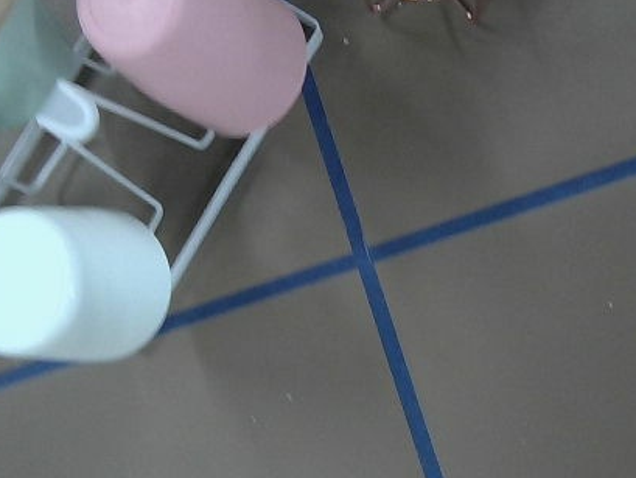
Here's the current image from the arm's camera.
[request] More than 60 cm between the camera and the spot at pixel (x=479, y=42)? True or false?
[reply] false
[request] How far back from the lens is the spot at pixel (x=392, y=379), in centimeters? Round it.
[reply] roughly 43 cm
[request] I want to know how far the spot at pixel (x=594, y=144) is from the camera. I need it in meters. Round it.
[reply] roughly 0.42 m
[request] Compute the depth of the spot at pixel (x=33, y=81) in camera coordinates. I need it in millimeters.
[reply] roughly 309 mm
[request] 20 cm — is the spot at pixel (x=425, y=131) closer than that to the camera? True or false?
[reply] false
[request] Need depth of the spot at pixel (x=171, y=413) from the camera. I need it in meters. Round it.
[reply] roughly 0.44 m
